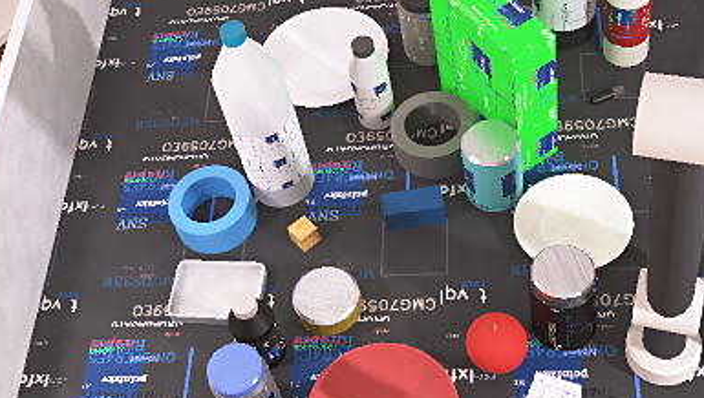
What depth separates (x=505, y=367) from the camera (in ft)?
4.46

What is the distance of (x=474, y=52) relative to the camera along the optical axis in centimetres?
146.0

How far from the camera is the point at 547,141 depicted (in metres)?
1.53

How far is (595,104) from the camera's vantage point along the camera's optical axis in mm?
1597

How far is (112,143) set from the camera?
1695mm

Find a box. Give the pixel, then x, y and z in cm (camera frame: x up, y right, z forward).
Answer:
(414, 209), at (-1.3, 8.0, 150.1)

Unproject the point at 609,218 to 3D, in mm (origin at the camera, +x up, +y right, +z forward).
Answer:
(-24, 326, 1487)

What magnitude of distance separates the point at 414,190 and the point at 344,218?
10.6 centimetres

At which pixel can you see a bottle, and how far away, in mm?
(262, 117), 1426 mm

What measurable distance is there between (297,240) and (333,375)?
8.35 inches

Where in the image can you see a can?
(492, 165)

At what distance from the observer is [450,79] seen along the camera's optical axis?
1.59 metres

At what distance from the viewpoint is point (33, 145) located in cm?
155.2

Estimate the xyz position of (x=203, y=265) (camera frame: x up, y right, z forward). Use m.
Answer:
(-0.089, -0.198, 1.536)

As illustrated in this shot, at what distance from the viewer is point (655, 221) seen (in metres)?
1.02
